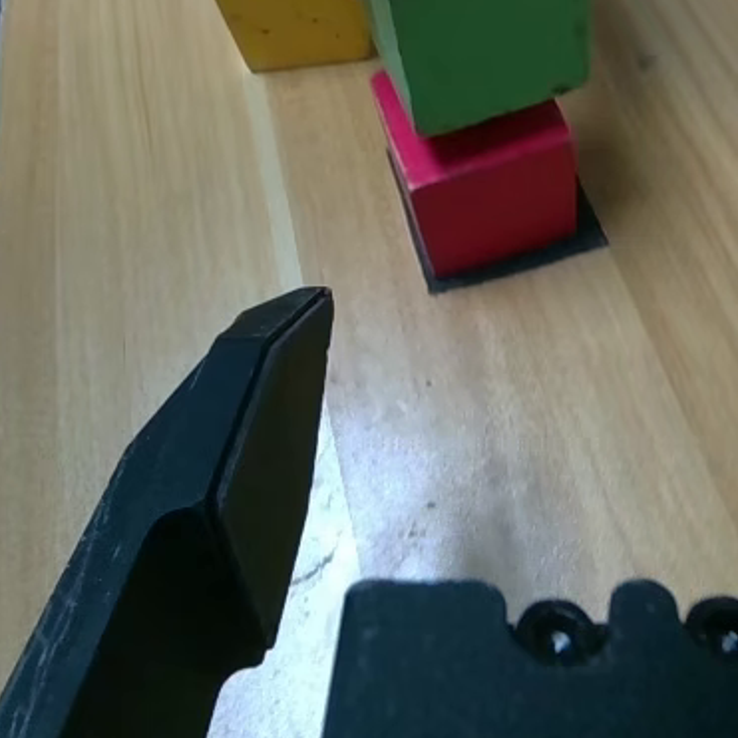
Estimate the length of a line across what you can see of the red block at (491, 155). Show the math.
Physical size ≈ 4.1 cm
Edges: (397, 179), (572, 135)
Size in the image = √((572 - 397)² + (179 - 135)²) = 180 px
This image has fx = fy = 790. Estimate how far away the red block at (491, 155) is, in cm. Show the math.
Distance from the camera = focal length · physical size / size in the image = 790 · 4.1 / 180 = 18.0 cm
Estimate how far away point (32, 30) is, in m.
0.281
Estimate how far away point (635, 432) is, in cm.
17.9
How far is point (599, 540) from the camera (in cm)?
16.7
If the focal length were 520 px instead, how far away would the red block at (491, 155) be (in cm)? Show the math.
Distance from the camera = focal length · physical size / size in the image = 520 · 4.1 / 180 = 11.8 cm
